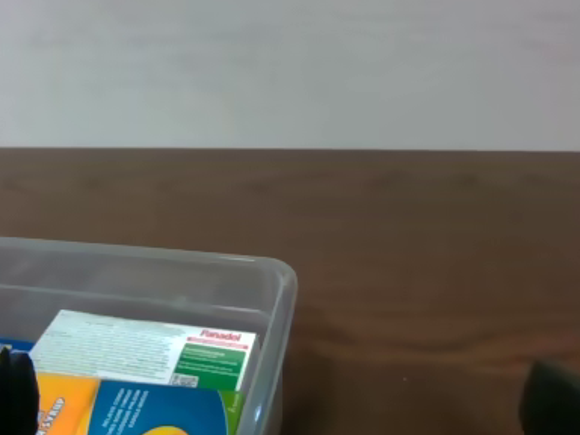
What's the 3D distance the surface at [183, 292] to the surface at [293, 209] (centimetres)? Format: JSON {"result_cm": 23.4}
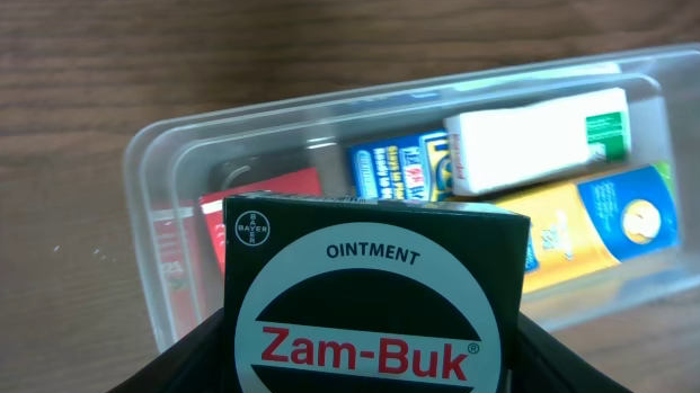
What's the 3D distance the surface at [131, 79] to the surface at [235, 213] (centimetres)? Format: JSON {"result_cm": 21.5}
